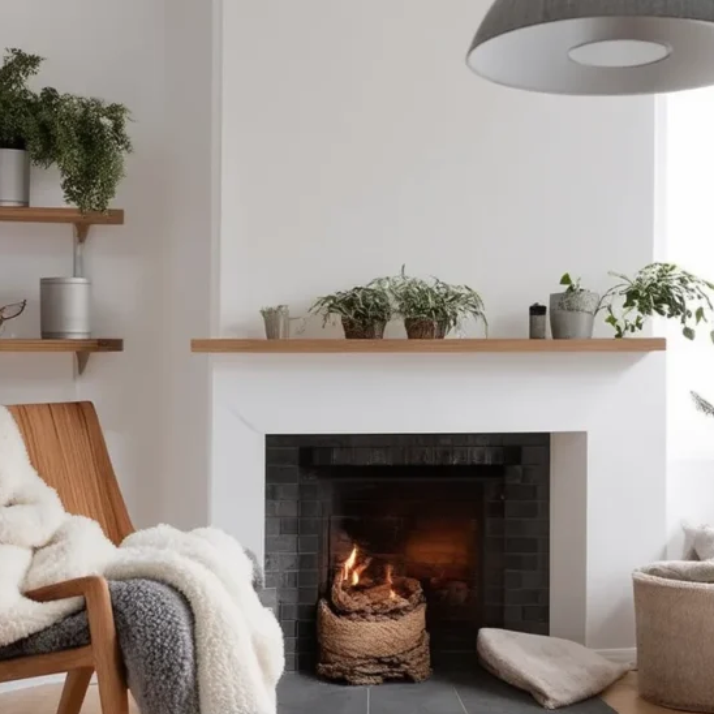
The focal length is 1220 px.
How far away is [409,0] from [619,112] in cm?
79

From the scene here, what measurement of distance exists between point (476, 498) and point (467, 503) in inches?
1.4

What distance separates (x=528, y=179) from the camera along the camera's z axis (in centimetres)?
402

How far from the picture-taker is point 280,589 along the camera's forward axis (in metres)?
3.99

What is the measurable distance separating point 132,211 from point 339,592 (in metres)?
1.43

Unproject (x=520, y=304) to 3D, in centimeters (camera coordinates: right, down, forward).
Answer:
(54, -17, 401)

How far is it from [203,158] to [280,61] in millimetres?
396

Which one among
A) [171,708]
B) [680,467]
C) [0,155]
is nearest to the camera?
[171,708]

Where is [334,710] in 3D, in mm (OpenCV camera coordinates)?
(-67, 1037, 3579)

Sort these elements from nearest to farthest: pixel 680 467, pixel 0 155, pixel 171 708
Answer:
pixel 171 708
pixel 0 155
pixel 680 467

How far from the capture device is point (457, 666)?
4.07m

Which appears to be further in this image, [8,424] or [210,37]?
[210,37]

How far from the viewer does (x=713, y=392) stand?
4.56 meters

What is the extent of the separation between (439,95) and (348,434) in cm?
114

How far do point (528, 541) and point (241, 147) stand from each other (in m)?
1.62

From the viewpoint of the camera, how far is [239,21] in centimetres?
389

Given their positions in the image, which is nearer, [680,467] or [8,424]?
[8,424]

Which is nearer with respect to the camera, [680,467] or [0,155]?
[0,155]

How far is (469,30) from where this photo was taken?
4.01 meters

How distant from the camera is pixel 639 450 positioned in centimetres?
406

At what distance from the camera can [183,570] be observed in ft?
9.10

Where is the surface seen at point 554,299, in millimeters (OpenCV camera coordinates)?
(633, -186, 3918)

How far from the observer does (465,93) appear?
13.1 ft
